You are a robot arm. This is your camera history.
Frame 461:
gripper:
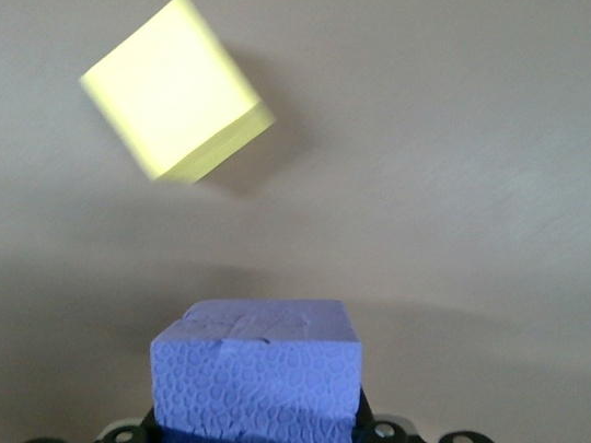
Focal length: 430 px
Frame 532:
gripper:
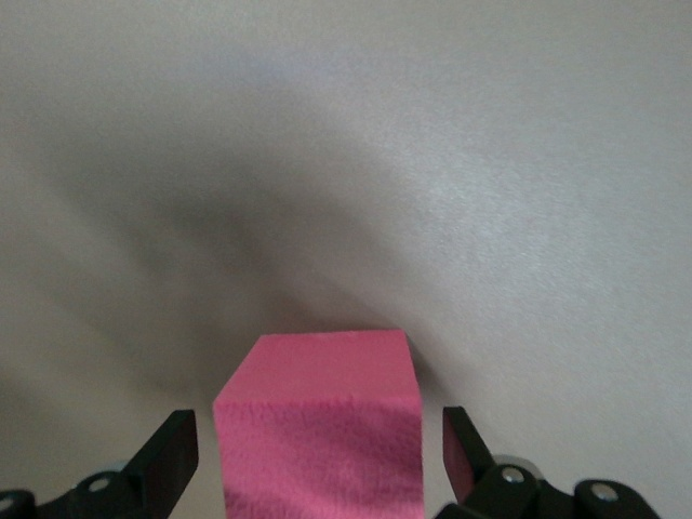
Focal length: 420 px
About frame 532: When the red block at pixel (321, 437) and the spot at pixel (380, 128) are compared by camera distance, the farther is the spot at pixel (380, 128).
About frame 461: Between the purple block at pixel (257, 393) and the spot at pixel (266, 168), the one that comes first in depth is the purple block at pixel (257, 393).
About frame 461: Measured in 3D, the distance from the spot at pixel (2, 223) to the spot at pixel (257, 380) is two hundred fifty-one millimetres.
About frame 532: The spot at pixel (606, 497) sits ninety-three millimetres from the camera.
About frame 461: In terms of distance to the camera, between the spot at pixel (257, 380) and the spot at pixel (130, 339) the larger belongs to the spot at pixel (130, 339).
